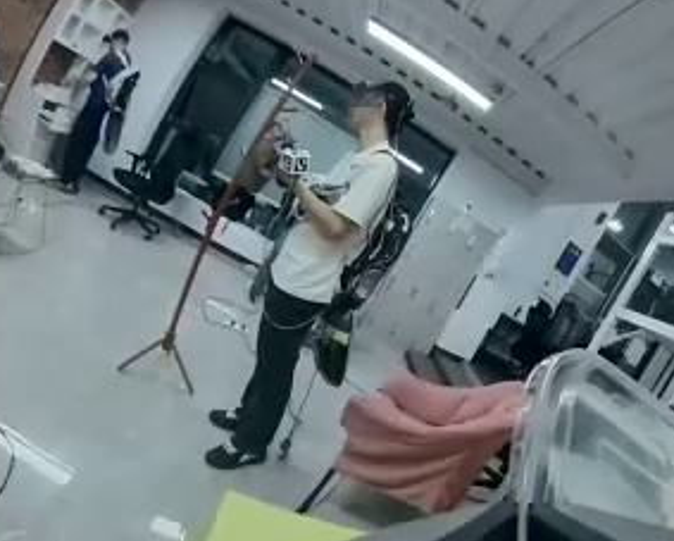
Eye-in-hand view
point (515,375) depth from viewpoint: 4226mm
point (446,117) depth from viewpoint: 4416mm
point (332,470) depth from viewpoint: 1444mm
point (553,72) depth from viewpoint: 2338mm
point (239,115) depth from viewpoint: 5023mm
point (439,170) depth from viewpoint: 4756mm
